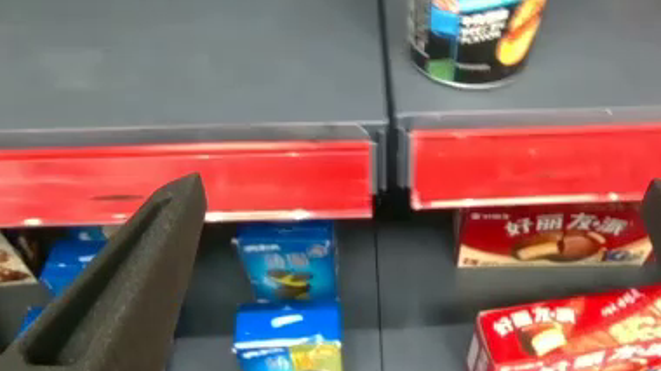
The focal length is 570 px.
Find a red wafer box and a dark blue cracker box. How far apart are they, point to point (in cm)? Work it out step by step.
Red wafer box: pixel (573, 345), depth: about 56.2 cm
Dark blue cracker box: pixel (287, 335), depth: about 53.7 cm
Gap across the image: about 27.8 cm
Depth gap = 56.2 - 53.7 = 2.5 cm
Distance = sqrt(gap across the image^2 + depth gap^2) = sqrt(27.8^2 + 2.5^2) = 27.9 cm
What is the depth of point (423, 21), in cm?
28.8
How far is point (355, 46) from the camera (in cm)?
32.8
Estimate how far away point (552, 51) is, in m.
0.33
